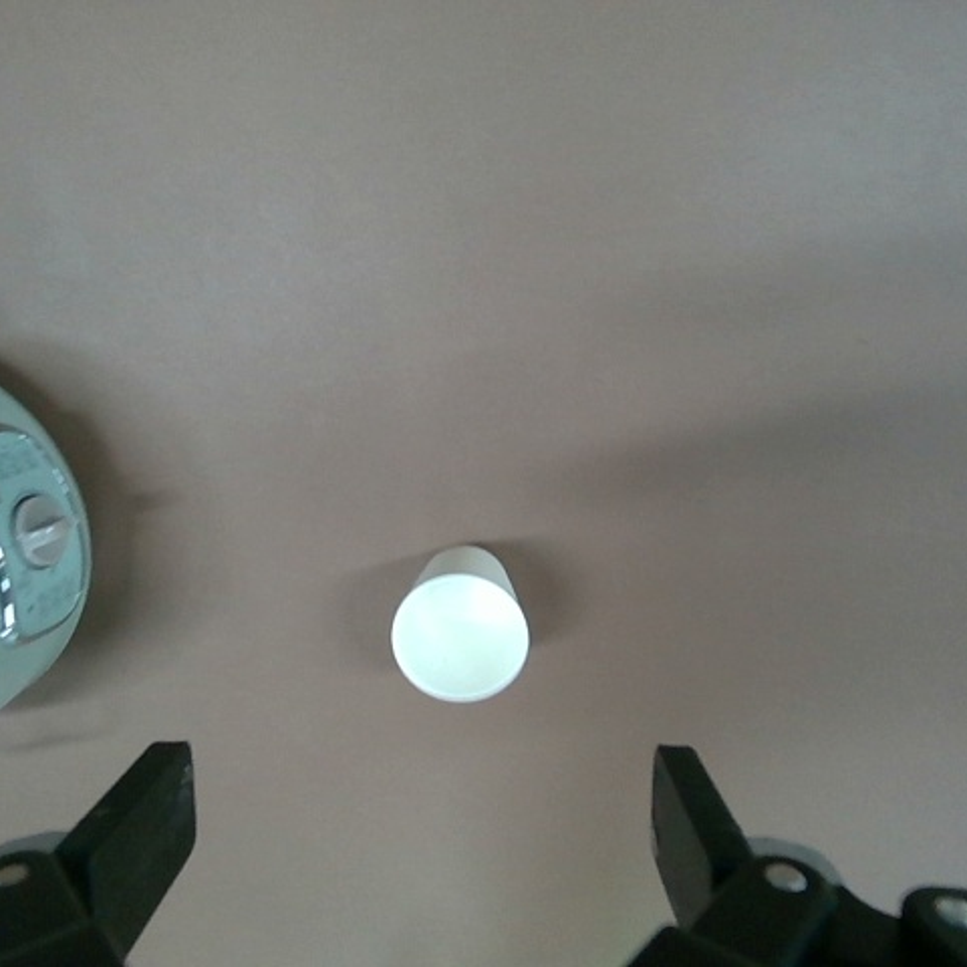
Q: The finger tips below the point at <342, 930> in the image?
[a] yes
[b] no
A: b
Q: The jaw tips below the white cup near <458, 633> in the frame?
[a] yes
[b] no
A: a
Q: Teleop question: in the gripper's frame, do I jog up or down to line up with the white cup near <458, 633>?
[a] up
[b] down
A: b
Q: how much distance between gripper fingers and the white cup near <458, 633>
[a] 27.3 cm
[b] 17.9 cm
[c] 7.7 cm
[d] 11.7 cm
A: a
